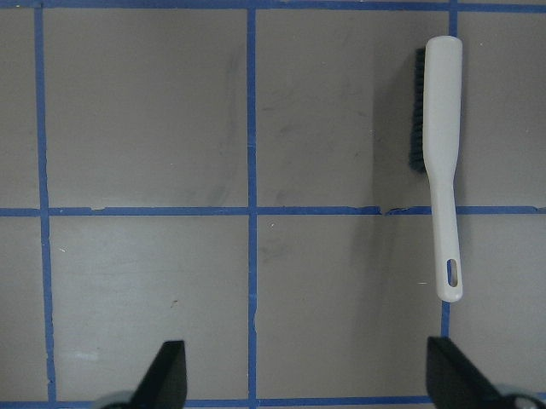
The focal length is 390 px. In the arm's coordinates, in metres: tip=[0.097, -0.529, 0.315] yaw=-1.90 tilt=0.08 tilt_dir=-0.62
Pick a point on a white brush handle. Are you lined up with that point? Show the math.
White brush handle: at (444, 50)
Going straight down, the gripper lands at: (280, 249)
Gap right in the picture ≈ 0.176 m
Gap up in the picture ≈ 0.213 m
Picture right, in the arm's axes = (cos(yaw), sin(yaw)) = (cos(-1.90), sin(-1.90)) = (-0.323, -0.946)
Picture up, in the arm's axes = (-sin(yaw), cos(yaw)) = (0.946, -0.323)
Move = gap right × picture right + gap up × picture up = 0.176 × (-0.323, -0.946) + 0.213 × (0.946, -0.323) = (0.145, -0.235) m
Target = tip + move = (0.097, -0.529) + (0.145, -0.235) = (0.242, -0.764) m
Distance to move = √(0.145² + (-0.235)²) = 0.276 m
Lined up (within 0.02 m)? 0.276 ≥ 0.02, so no
